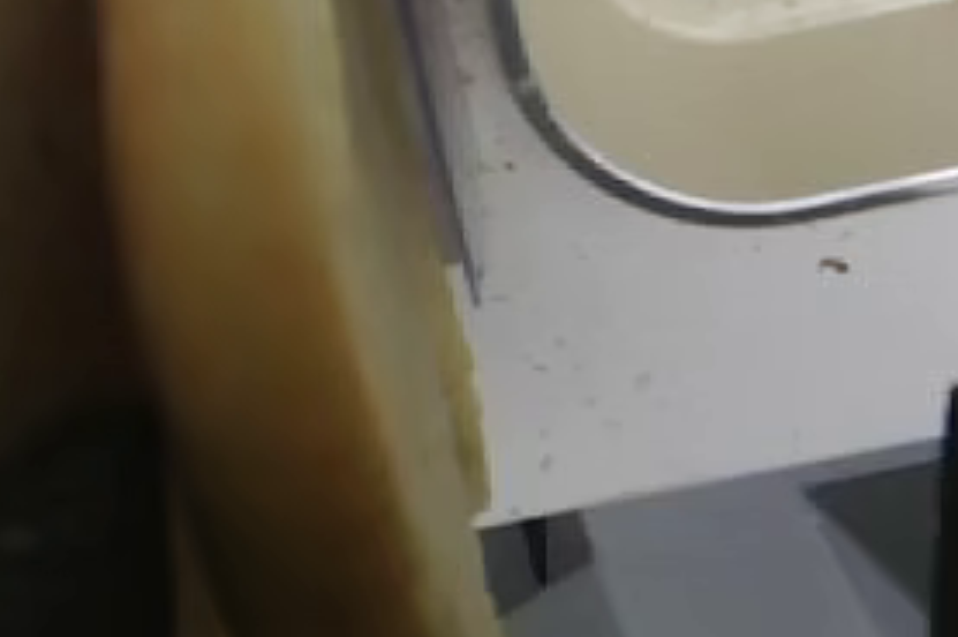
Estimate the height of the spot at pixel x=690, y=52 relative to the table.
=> ~0mm
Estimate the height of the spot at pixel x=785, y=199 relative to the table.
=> ~26mm
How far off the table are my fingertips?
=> ~87mm
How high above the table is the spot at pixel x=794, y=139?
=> ~17mm
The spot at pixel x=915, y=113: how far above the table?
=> ~16mm
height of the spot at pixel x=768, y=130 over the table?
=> ~15mm
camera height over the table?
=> ~177mm
